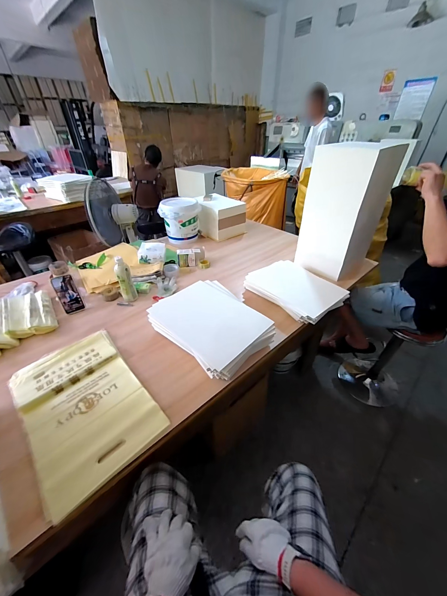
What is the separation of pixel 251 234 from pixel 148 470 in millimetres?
1454

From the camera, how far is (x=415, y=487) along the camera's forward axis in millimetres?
1131

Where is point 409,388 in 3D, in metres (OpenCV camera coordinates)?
(1.231, 0.601, 1.508)

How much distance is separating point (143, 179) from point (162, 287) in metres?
1.718

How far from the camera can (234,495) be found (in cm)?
109.5

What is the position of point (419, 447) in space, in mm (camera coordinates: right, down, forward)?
(1083, 830, 1261)

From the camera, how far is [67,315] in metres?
0.963

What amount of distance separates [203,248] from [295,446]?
4.170 feet

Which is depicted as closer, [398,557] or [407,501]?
[398,557]

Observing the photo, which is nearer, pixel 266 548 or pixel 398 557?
pixel 266 548

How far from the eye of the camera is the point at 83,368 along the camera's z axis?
2.441 feet

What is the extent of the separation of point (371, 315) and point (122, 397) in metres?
1.206

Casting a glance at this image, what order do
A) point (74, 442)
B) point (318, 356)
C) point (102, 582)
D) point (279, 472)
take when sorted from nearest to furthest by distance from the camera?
point (74, 442), point (279, 472), point (102, 582), point (318, 356)

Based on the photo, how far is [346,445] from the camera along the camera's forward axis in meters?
1.266

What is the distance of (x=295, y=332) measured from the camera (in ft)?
3.067

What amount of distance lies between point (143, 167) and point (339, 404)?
8.518 ft

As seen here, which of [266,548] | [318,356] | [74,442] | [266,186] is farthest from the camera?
[266,186]

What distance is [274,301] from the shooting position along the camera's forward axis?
1.014 metres

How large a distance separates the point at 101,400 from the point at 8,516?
0.865 feet

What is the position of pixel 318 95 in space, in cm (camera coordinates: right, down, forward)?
(87.4, -187.0, 210.5)

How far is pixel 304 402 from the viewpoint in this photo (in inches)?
56.49

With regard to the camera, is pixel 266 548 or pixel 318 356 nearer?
pixel 266 548

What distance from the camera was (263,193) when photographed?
2.327 m
